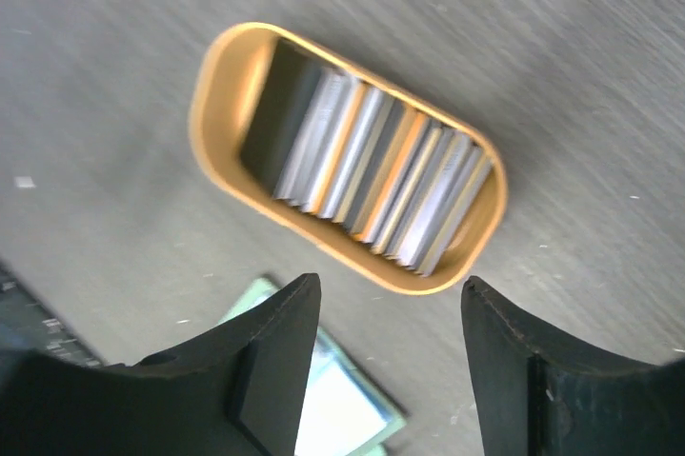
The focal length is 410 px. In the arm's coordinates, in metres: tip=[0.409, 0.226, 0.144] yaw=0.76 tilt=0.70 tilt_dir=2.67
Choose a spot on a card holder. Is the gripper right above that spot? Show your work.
Card holder: at (242, 54)
Where the gripper would land: (436, 228)
Error right in the picture ≈ -0.119 m
Error up in the picture ≈ 0.102 m
Picture right, in the arm's axes = (cos(yaw), sin(yaw)) = (cos(0.76), sin(0.76)) = (0.725, 0.689)
Picture up, in the arm's axes = (-sin(yaw), cos(yaw)) = (-0.689, 0.725)
Move = error right * picture right + error up * picture up = -0.119 * (0.725, 0.689) + 0.102 * (-0.689, 0.725) = (-0.157, -0.008) m
Goal = tip + move = (0.409, 0.226) + (-0.157, -0.008) = (0.252, 0.218) m
Length of the move = sqrt((-0.157)^2 + (-0.008)^2) = 0.157 m
Lined up (within 0.02 m)? 0.157 >= 0.02, so no
